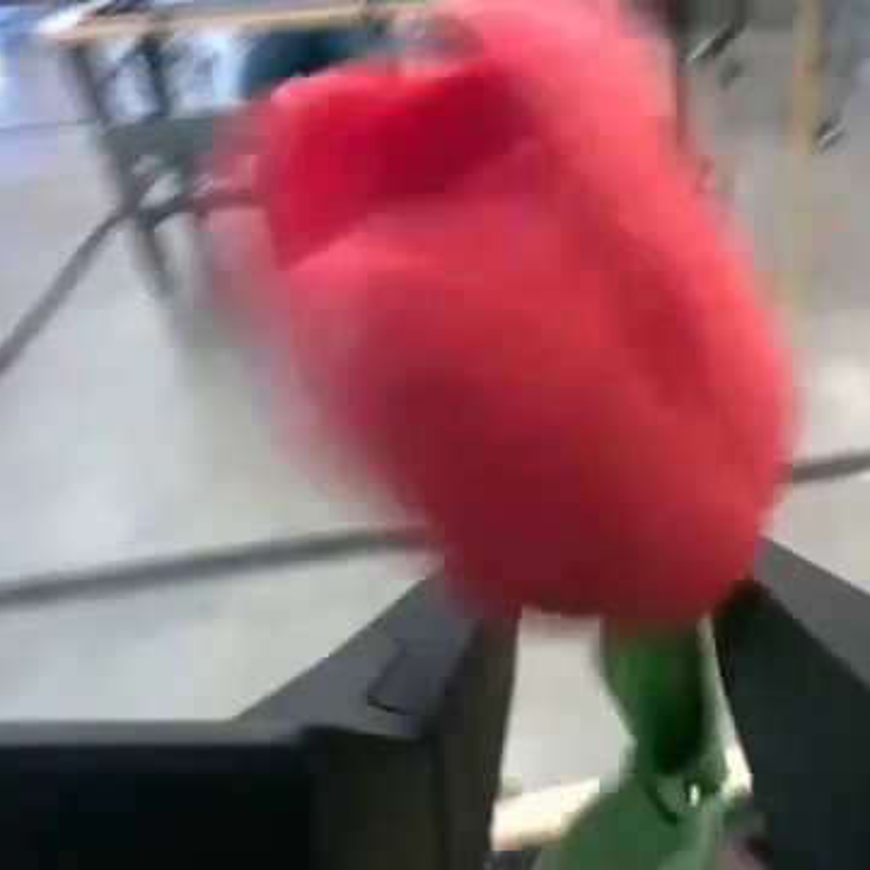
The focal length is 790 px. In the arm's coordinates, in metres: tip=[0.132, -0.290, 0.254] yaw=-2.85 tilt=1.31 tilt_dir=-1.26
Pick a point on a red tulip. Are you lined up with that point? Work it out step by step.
Red tulip: at (515, 363)
Going straight down, the gripper lands at: (632, 561)
Gap right in the picture ~ -0.011 m
Gap up in the picture ~ -0.023 m, after correcting for the viewing angle (in raw pixels, the point is above the landing spot)
Picture right, in the arm's axes = (cos(yaw), sin(yaw)) = (cos(-2.85), sin(-2.85)) = (-0.958, -0.287)
Picture up, in the arm's axes = (-sin(yaw), cos(yaw)) = (0.287, -0.958)
Move = gap right * picture right + gap up * picture up = -0.011 * (-0.958, -0.287) + (-0.023) * (0.287, -0.958) = (0.004, 0.025) m
Goal = tip + move = (0.132, -0.290) + (0.004, 0.025) = (0.136, -0.265) m
Distance to move = sqrt(0.004**2 + 0.025**2) = 0.025 m
Lined up (within 0.02 m)? 0.025 >= 0.02, so no
